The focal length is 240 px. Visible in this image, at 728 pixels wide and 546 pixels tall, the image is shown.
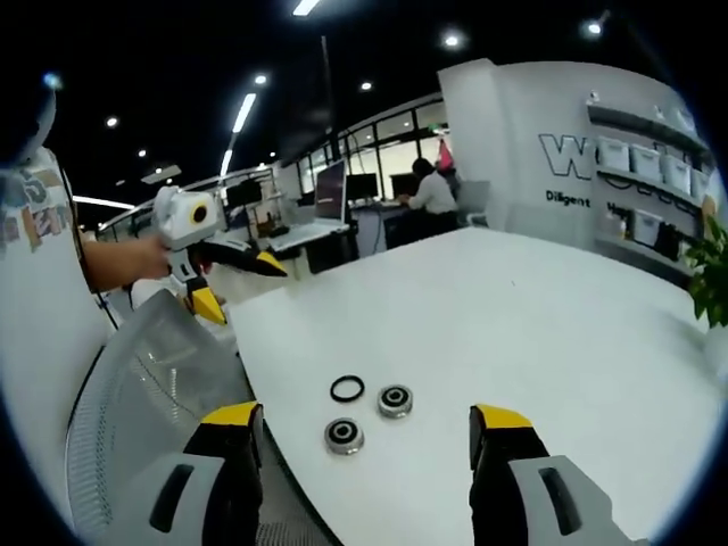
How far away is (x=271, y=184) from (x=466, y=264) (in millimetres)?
4584

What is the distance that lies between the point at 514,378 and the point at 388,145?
4095 millimetres

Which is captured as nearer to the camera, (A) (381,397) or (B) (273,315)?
(A) (381,397)

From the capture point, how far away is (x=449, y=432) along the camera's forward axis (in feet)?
0.723

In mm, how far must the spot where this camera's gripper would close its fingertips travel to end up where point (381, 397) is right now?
155

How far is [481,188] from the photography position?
2075 millimetres

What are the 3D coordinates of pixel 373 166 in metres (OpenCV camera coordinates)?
(0.120, -2.181, 3.921)

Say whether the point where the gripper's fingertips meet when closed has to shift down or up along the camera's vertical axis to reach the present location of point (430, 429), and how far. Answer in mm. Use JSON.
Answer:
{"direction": "down", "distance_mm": 95}

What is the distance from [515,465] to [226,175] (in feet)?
18.839

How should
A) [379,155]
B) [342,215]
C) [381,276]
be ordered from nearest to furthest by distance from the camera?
[381,276]
[342,215]
[379,155]

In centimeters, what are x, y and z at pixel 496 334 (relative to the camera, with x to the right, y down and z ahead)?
(22.0, 7.9, 36.3)

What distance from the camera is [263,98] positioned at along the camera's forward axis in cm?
224.5

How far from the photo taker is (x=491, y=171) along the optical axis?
6.430 ft

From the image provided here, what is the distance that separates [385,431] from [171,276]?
30.6cm

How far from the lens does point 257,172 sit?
14.394 ft

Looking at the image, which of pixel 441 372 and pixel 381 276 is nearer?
pixel 441 372

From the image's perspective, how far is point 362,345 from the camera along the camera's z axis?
390 mm

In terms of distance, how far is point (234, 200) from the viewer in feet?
9.810

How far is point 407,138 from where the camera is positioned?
125.22 inches

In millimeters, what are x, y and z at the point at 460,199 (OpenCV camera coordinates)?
(980, -937, 2283)

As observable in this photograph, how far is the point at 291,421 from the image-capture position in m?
0.257

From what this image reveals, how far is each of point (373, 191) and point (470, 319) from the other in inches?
105.58

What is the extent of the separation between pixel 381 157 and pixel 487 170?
227.0cm

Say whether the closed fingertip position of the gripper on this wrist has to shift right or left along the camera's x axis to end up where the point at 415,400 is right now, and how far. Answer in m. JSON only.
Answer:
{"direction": "right", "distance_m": 0.056}

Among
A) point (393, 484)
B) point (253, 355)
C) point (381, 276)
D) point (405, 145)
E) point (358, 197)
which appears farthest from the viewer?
point (405, 145)

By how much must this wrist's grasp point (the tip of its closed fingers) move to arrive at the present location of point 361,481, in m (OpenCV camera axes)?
(-0.010, 0.127, 0.054)

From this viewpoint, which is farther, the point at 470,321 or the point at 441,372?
the point at 470,321
